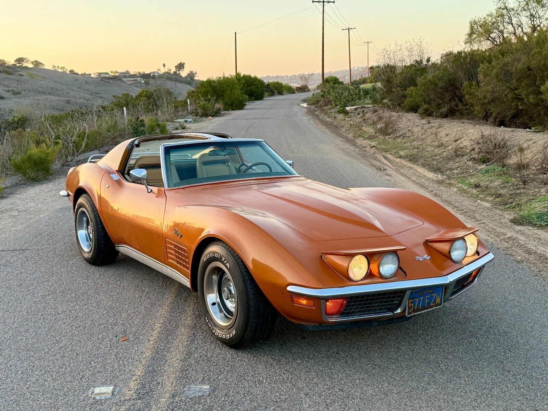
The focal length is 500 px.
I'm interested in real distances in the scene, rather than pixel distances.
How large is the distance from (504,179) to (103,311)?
23.1 ft

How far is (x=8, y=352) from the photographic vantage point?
3.32 meters

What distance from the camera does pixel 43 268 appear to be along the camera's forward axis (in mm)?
5008

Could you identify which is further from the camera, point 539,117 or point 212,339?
point 539,117

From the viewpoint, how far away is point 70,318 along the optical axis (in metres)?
3.83

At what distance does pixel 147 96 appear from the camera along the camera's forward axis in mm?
38531

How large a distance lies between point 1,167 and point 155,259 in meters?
9.14

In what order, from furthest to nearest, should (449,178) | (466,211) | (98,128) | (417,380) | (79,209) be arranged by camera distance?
(98,128)
(449,178)
(466,211)
(79,209)
(417,380)

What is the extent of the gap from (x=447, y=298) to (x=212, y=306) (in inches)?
61.6

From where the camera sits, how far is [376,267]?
2941mm

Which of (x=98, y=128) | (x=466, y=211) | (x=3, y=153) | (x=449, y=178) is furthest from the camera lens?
(x=98, y=128)

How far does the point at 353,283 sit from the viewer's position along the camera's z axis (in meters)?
2.86

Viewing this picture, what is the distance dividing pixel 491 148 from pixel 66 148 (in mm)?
10410

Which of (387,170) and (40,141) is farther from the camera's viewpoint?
(40,141)

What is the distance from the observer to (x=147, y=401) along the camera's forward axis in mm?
2732

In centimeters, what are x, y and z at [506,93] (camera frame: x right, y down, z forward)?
(598, -288, 1292)

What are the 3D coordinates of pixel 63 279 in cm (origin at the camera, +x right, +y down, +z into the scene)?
(-198, 70, 470)

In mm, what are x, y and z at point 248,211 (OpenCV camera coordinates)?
(-181, 42, 3510)

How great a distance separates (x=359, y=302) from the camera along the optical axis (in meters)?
2.93

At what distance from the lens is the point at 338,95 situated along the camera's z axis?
33.5m

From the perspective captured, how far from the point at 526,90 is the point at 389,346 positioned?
1099cm

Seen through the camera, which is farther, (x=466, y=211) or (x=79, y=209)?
(x=466, y=211)

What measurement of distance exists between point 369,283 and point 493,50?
61.2 feet
